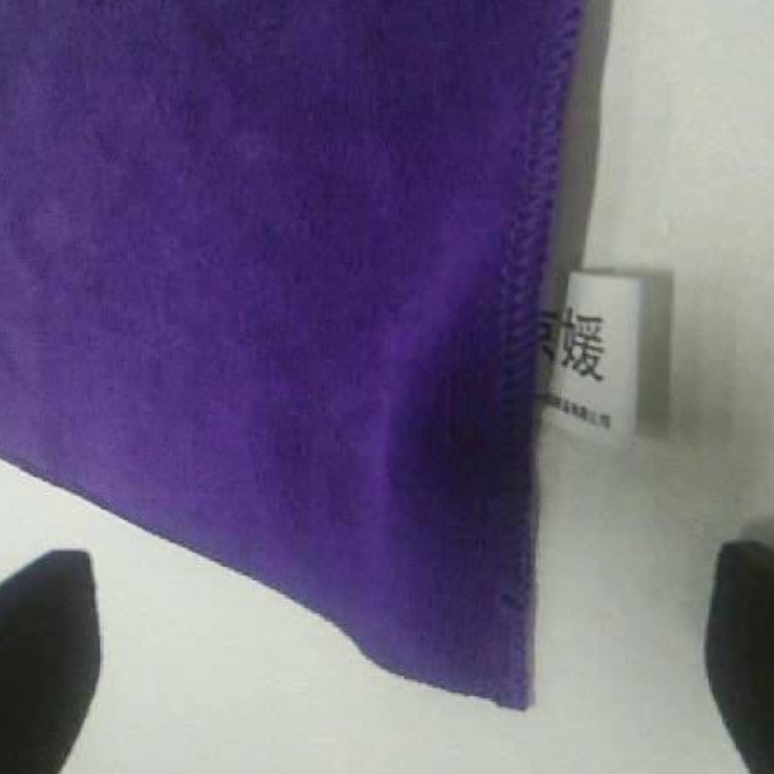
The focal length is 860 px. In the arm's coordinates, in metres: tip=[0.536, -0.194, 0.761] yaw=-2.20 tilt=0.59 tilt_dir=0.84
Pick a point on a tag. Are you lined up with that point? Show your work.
Tag: at (590, 337)
Where the gripper would land: (480, 545)
Gap right in the image: about 0.015 m
Gap up in the image: about 0.037 m
Image right, in the arm's axes = (cos(yaw), sin(yaw)) = (cos(-2.20), sin(-2.20)) = (-0.589, -0.808)
Image up, in the arm's axes = (-sin(yaw), cos(yaw)) = (0.808, -0.589)
Move = gap right * image right + gap up * image up = 0.015 * (-0.589, -0.808) + 0.037 * (0.808, -0.589) = (0.021, -0.034) m
Goal = tip + move = (0.536, -0.194) + (0.021, -0.034) = (0.557, -0.228) m
Distance to move = sqrt(0.021^2 + (-0.034)^2) = 0.040 m
Lined up (within 0.02 m)? 0.040 >= 0.02, so no
